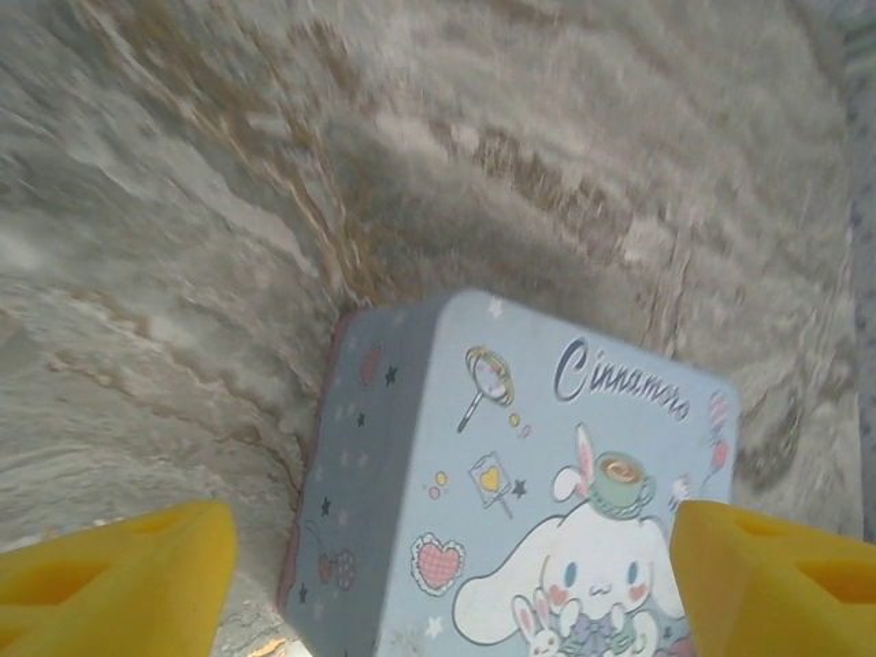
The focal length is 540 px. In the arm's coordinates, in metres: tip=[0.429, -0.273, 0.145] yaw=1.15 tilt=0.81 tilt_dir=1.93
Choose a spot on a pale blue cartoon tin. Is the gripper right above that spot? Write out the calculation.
Pale blue cartoon tin: at (509, 457)
Going straight down, the gripper lands at: (247, 451)
Error right in the image ≈ 0.057 m
Error up in the image ≈ 0.002 m
Image right, in the arm's axes = (cos(yaw), sin(yaw)) = (cos(1.15), sin(1.15)) = (0.408, 0.913)
Image up, in the arm's axes = (-sin(yaw), cos(yaw)) = (-0.913, 0.408)
Move = error right · image right + error up · image up = 0.057 · (0.408, 0.913) + 0.002 · (-0.913, 0.408) = (0.021, 0.053) m
New position = tip + move = (0.429, -0.273) + (0.021, 0.053) = (0.450, -0.220) m
Distance to move = √(0.021² + 0.053²) = 0.057 m
Lined up (within 0.02 m)? 0.057 ≥ 0.02, so no
